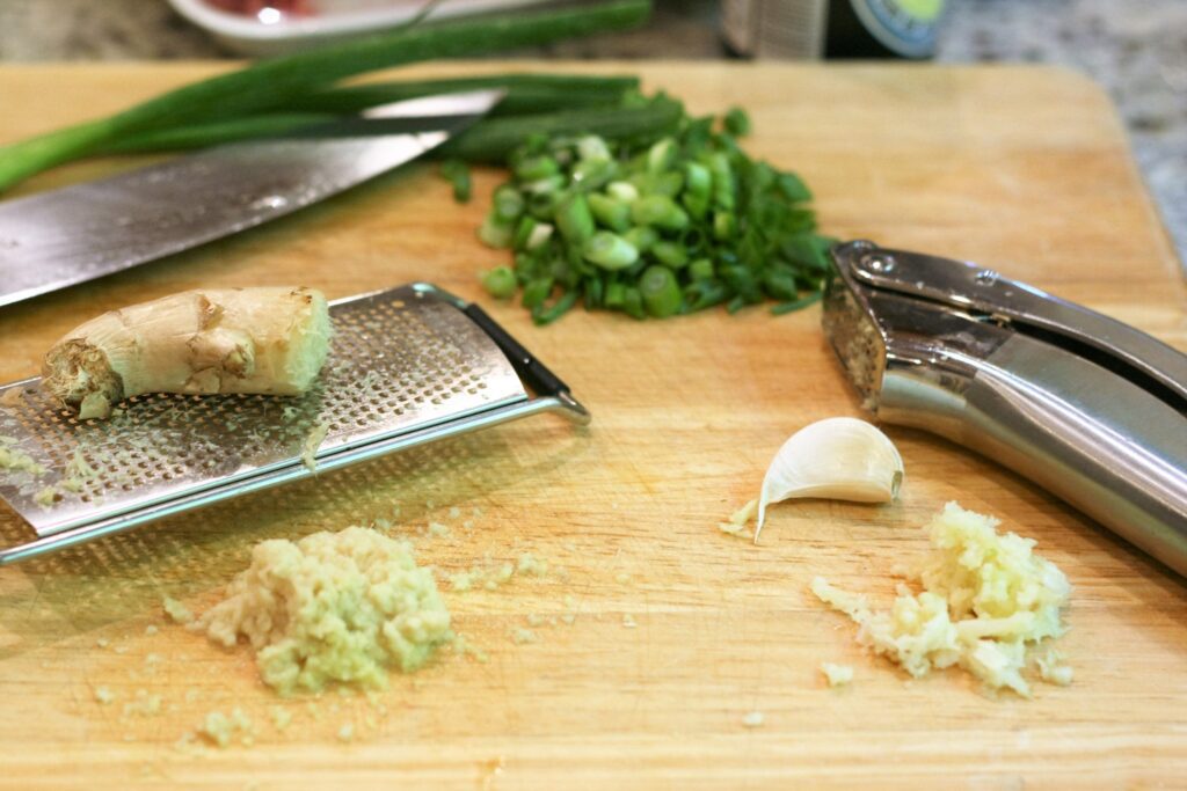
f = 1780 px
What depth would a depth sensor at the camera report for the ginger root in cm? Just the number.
38.9
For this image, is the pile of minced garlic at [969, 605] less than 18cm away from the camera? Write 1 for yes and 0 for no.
0
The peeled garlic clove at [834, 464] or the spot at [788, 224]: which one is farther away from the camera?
spot at [788, 224]
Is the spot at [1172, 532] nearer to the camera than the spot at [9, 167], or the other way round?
spot at [1172, 532]
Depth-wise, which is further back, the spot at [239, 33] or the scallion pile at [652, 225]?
spot at [239, 33]
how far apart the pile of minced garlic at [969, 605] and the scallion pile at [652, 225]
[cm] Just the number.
14.4
